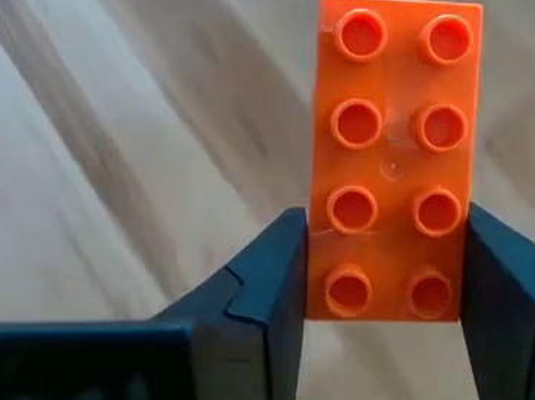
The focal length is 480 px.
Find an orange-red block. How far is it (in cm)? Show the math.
Location: (393, 158)
Edge pixels: (313, 156), (472, 166)
Span in the image = sqrt((472 - 313)**2 + (166 - 156)**2) = 159 px
Actual span ~ 3.0 cm
Depth = focal length * actual span / span in the image = 480 * 3.0 / 159 = 9.1 cm
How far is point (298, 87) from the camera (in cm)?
19.3
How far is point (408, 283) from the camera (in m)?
0.09
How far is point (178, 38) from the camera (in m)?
0.20
